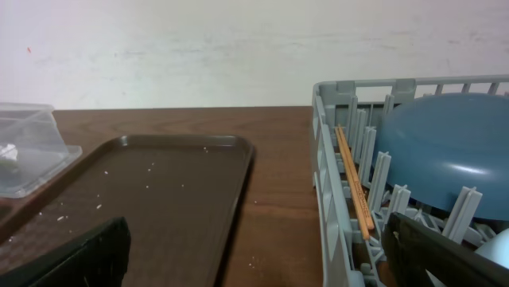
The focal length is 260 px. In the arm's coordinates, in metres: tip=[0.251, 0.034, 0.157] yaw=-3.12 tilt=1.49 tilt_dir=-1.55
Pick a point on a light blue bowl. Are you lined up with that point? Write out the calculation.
Light blue bowl: pixel (442, 134)
Going straight down, the gripper lands: below the picture
Gap right in the picture: about 0.196 m
Gap up in the picture: about 0.177 m
Picture right, in the arm's axes = (cos(yaw), sin(yaw)) = (cos(-3.12), sin(-3.12)) = (-1.000, -0.022)
Picture up, in the arm's axes = (-sin(yaw), cos(yaw)) = (0.022, -1.000)
Move = gap right * picture right + gap up * picture up = 0.196 * (-1.000, -0.022) + 0.177 * (0.022, -1.000) = (-0.192, -0.181) m
New position = tip + move = (0.251, 0.034) + (-0.192, -0.181) = (0.059, -0.147) m
Length of the move = sqrt((-0.192)^2 + (-0.181)^2) = 0.264 m
Lined up (within 0.02 m)? 0.264 >= 0.02, so no
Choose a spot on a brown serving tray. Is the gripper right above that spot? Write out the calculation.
Brown serving tray: pixel (163, 180)
Going straight down, the gripper lands: below the picture
Gap right in the picture: about -0.156 m
Gap up in the picture: about 0.257 m
Picture right, in the arm's axes = (cos(yaw), sin(yaw)) = (cos(-3.12), sin(-3.12)) = (-1.000, -0.022)
Picture up, in the arm's axes = (-sin(yaw), cos(yaw)) = (0.022, -1.000)
Move = gap right * picture right + gap up * picture up = -0.156 * (-1.000, -0.022) + 0.257 * (0.022, -1.000) = (0.162, -0.254) m
New position = tip + move = (0.251, 0.034) + (0.162, -0.254) = (0.413, -0.220) m
Length of the move = sqrt(0.162^2 + (-0.254)^2) = 0.301 m
Lined up (within 0.02 m)? 0.301 >= 0.02, so no
